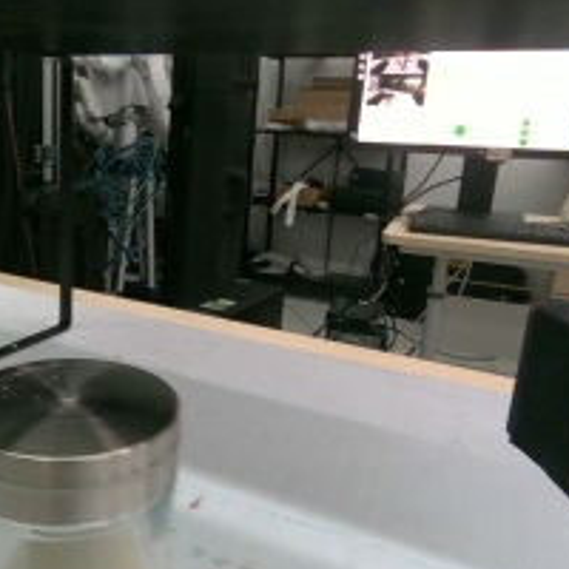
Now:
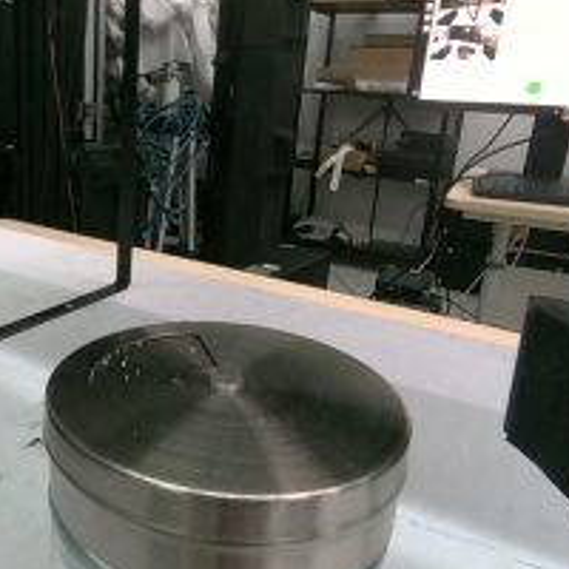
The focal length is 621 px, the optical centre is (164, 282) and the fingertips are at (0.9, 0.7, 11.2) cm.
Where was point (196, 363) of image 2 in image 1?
[49, 386]
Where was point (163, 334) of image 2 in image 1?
[33, 368]
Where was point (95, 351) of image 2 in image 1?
out of view
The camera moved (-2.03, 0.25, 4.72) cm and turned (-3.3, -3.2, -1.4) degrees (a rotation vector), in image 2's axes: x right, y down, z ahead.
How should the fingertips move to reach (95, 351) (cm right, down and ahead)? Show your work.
Same point in image 1: out of view, so can't triangulate
Depth: about 9.3 cm
Right of the camera = (x - centre x) * depth / focal length = (95 - 164) * 9.3 / 621 = -1.0 cm
Down from the camera = (y - centre y) * depth / focal length = (351 - 282) * 9.3 / 621 = 1.0 cm
Offset = (right, down, depth) - fingertips = (-1.0, 1.0, 9.3) - (0.9, 0.7, 11.2) = (-1.9, 0.3, -1.9) cm
Between the fingers? yes
